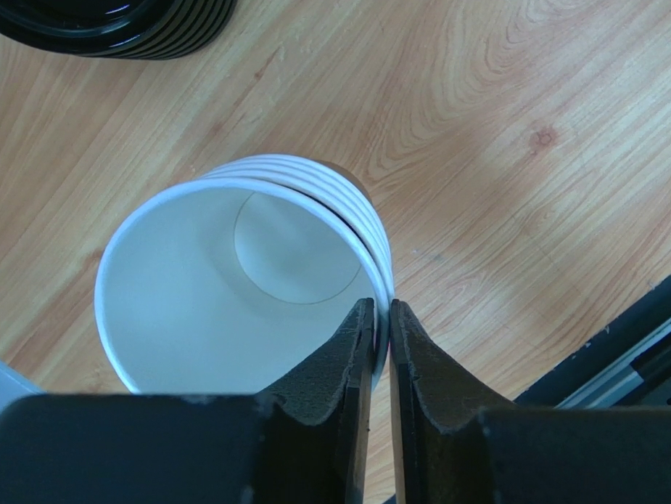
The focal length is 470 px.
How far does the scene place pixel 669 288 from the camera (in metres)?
0.267

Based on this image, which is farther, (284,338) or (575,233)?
(575,233)

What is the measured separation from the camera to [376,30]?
24.4 centimetres

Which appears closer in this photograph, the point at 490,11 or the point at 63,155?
the point at 490,11

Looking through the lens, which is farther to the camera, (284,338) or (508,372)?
(508,372)

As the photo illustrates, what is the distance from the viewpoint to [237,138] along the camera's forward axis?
272 mm

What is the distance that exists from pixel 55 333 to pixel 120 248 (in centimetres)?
23.0

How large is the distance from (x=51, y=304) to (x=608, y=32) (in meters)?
0.367

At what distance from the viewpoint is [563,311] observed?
27.7 cm

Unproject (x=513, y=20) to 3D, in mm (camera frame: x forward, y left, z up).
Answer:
(233, -92, 119)

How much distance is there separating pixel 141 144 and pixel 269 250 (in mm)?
127

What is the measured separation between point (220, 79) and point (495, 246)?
0.181 m

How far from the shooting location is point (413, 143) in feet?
0.850

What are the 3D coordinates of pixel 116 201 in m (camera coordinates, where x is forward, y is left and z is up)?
(0.294, 0.129, 0.030)

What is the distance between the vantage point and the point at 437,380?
0.083 meters

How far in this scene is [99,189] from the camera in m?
0.293

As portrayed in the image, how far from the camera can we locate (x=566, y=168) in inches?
9.90
